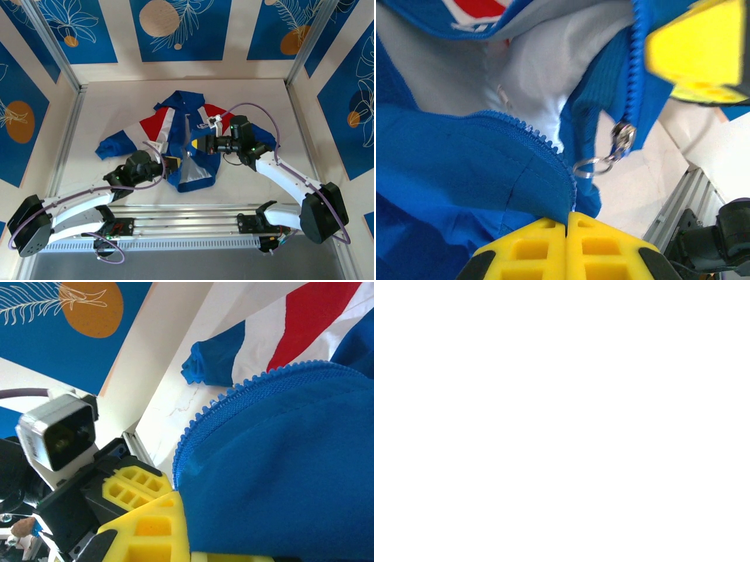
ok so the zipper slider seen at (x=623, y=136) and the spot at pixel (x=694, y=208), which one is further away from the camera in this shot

spot at pixel (x=694, y=208)

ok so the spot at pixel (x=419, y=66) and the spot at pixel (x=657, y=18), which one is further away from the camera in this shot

spot at pixel (x=419, y=66)

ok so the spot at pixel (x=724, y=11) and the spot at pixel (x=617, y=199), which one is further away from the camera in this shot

spot at pixel (x=617, y=199)

